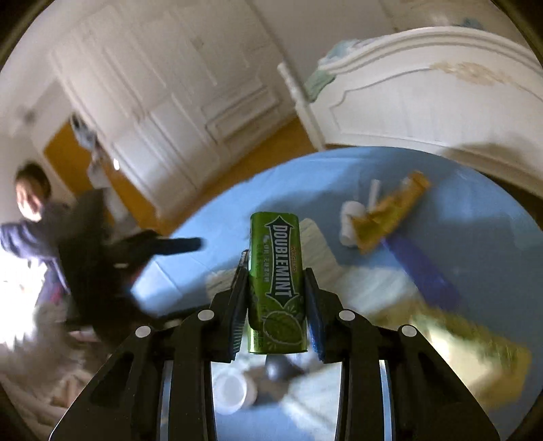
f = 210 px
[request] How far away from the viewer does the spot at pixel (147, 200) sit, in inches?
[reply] Around 71.4 in
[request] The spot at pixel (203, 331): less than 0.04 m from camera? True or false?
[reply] False
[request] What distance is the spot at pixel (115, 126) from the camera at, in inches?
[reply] Around 52.8 in
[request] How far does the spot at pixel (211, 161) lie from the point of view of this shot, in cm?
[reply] Around 198.8 cm
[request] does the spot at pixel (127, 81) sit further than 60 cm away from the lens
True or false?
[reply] True
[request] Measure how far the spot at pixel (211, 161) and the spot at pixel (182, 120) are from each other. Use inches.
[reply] Around 20.8 in
